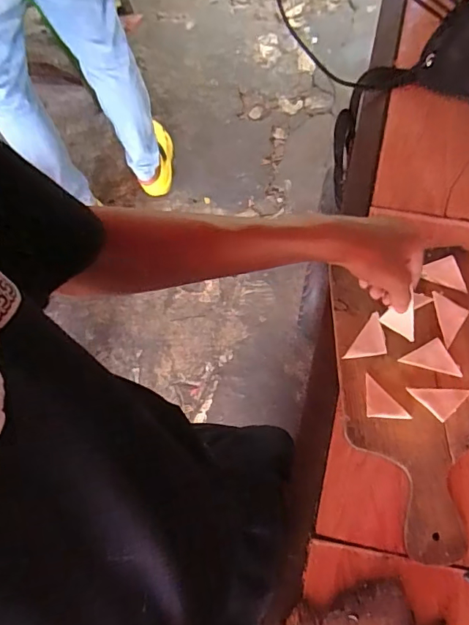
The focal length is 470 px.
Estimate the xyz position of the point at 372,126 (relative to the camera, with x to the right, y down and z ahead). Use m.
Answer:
(0.195, -0.243, 0.673)

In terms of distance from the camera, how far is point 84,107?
2.004 metres

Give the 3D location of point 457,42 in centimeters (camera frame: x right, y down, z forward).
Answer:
(27.6, -31.7, 60.4)

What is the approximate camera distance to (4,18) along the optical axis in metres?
1.187

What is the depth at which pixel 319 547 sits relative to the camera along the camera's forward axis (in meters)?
0.450

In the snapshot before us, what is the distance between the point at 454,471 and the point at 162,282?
35.1cm

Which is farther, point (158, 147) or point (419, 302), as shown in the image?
point (158, 147)

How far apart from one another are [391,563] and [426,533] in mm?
49

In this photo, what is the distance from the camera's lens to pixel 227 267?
0.415 metres

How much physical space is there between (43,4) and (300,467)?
3.985 ft

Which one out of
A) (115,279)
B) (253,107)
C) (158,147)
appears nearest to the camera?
(115,279)

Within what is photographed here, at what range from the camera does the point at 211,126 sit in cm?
184.9

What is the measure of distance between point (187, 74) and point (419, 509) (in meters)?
1.866

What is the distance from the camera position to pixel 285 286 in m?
1.505

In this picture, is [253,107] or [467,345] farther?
[253,107]

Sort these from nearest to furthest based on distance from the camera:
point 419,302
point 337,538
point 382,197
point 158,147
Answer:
point 337,538, point 419,302, point 382,197, point 158,147

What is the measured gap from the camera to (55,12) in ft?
4.093

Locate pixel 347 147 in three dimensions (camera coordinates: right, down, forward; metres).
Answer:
(0.179, -0.240, 0.753)

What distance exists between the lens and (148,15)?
2.071 metres

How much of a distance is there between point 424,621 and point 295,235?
39.3cm

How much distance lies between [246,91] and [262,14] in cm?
38.9

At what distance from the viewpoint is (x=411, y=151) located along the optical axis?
2.029ft

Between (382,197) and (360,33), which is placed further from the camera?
(360,33)
